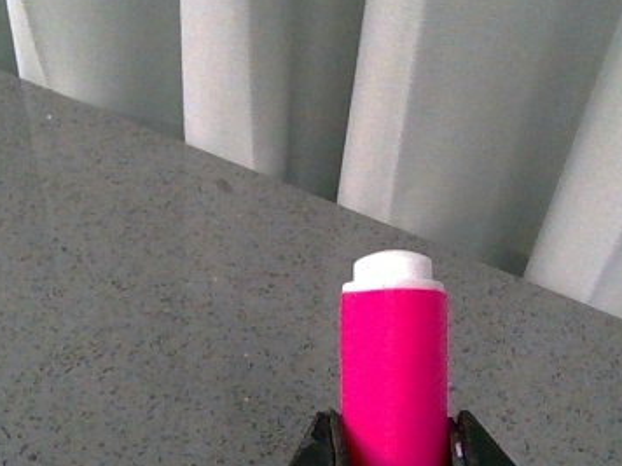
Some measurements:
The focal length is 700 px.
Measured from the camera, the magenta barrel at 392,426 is nine centimetres away.
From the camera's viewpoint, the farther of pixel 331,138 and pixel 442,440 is pixel 331,138.
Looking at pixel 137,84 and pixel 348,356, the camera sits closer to pixel 348,356.
